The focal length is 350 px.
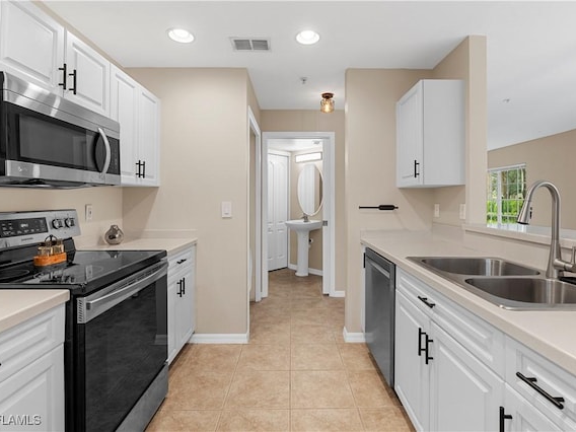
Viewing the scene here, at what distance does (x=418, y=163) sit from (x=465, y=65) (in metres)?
0.77

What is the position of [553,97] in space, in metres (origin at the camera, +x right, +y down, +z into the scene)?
(3.31, -1.47, 4.27)

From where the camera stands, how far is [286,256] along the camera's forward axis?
6600mm

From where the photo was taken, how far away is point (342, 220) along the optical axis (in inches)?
174

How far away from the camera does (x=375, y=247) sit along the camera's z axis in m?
2.48

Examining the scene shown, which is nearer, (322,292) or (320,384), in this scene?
(320,384)

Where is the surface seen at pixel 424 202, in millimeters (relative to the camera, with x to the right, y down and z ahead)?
(1224, -123, 3094)

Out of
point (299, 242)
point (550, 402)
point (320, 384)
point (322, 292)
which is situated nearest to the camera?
point (550, 402)

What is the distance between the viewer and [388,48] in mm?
2666

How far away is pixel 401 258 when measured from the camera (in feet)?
6.58

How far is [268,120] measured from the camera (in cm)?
445

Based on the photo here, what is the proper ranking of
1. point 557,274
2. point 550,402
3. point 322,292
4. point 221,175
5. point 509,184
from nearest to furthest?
point 550,402
point 557,274
point 221,175
point 322,292
point 509,184

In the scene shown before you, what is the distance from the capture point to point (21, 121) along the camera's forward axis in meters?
1.43

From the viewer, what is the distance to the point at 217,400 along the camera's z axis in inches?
86.2

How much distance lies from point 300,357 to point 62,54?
8.26 feet

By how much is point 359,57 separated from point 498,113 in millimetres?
3243

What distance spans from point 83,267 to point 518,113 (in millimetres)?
5672

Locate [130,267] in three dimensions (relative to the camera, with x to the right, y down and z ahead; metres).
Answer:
(-0.77, 0.25, 1.72)

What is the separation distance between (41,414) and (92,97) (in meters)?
1.68

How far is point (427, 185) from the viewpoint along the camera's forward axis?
8.45 ft

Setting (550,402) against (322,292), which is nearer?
(550,402)

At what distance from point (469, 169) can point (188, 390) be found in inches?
97.0

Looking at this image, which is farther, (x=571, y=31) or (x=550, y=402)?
(x=571, y=31)
